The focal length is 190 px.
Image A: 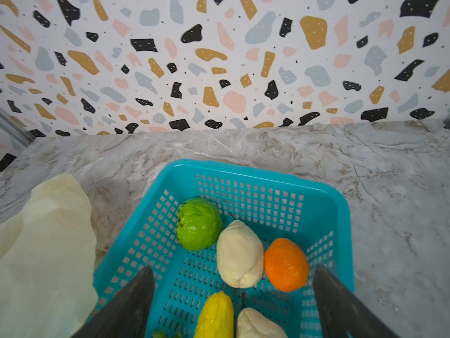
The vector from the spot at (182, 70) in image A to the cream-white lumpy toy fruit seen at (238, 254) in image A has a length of 381 millimeters.
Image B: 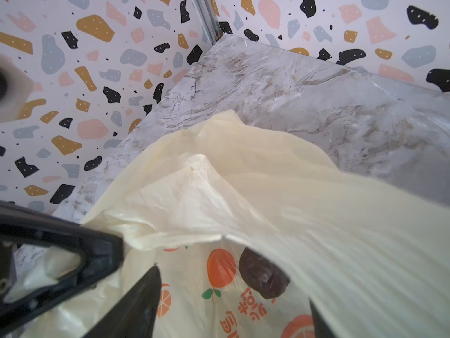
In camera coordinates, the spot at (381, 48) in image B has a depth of 298 millimeters.
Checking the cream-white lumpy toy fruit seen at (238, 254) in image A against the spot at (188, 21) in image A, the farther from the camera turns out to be the spot at (188, 21) in image A.
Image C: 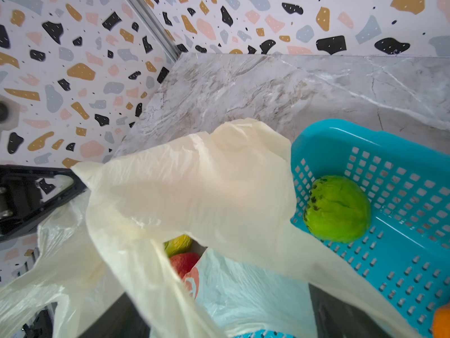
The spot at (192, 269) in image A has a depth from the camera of 302 millimeters.
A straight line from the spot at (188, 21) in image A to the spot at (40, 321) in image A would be 428 millimeters long.
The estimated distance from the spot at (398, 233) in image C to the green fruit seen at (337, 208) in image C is 91 millimeters.
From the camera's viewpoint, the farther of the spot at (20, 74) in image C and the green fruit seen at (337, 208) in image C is the spot at (20, 74) in image C.
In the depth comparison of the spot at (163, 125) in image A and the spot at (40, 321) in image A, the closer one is the spot at (40, 321) in image A.
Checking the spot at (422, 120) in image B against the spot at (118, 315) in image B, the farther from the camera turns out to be the spot at (422, 120) in image B.
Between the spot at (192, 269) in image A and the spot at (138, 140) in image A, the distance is 372 millimeters.
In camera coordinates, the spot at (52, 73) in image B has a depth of 392 millimeters.
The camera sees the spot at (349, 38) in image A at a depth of 334 millimeters.
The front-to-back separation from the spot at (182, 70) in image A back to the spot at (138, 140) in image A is 105 millimeters.
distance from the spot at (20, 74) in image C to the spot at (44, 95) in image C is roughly 54 millimeters
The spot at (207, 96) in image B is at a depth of 436 millimeters.
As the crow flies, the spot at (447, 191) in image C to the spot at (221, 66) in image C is 501 millimeters.
